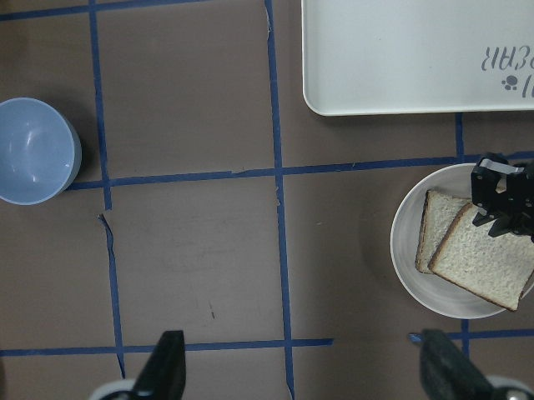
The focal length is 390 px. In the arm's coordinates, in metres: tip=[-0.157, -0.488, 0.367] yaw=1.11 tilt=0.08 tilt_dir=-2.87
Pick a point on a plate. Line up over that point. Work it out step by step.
Plate: at (436, 293)
Spot straight below the gripper: (292, 229)
Error right in the picture ≈ 0.193 m
Error up in the picture ≈ -0.086 m
Picture right, in the arm's axes = (cos(yaw), sin(yaw)) = (cos(1.11), sin(1.11)) = (0.445, 0.896)
Picture up, in the arm's axes = (-sin(yaw), cos(yaw)) = (-0.896, 0.445)
Move = error right × picture right + error up × picture up = 0.193 × (0.445, 0.896) + (-0.086) × (-0.896, 0.445) = (0.163, 0.135) m
Goal = tip + move = (-0.157, -0.488) + (0.163, 0.135) = (0.006, -0.353) m
Distance to move = √(0.163² + 0.135²) = 0.212 m
Lined up before moving (within 0.02 m)? 0.212 ≥ 0.02, so no
